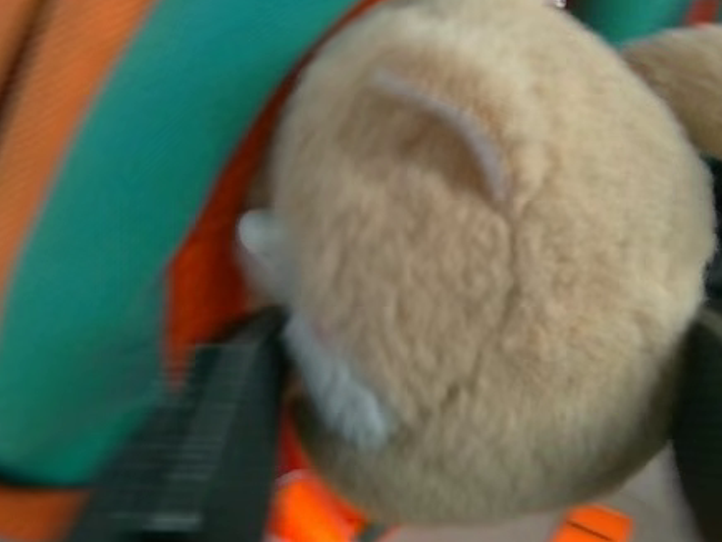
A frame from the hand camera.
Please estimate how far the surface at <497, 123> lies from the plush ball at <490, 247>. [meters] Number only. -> 0.014
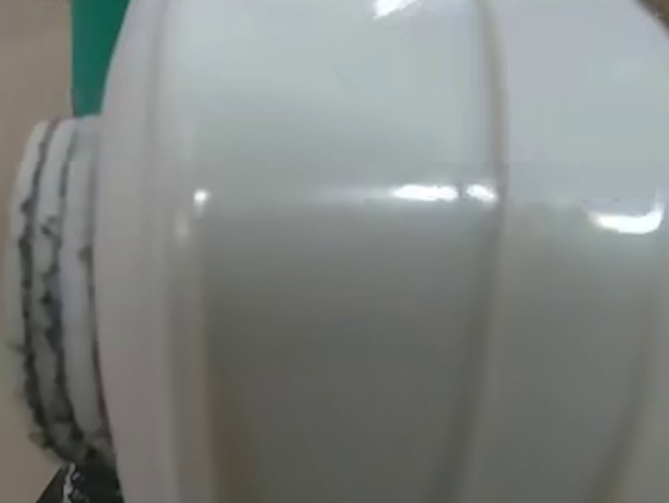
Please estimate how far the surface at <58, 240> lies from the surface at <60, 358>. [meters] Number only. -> 0.008
